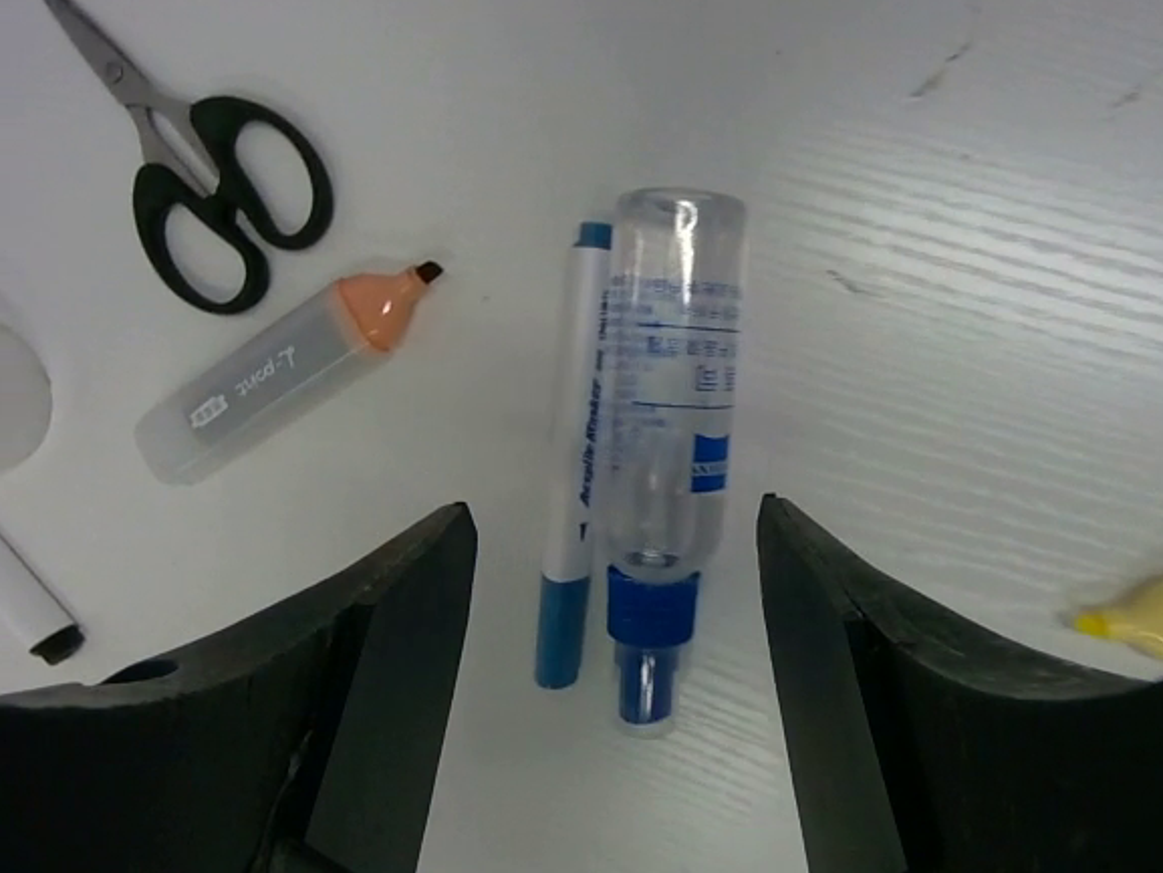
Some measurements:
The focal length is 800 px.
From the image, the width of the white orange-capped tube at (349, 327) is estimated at 2 centimeters.
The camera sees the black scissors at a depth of 22 centimeters.
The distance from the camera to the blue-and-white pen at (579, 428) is 21 centimeters.
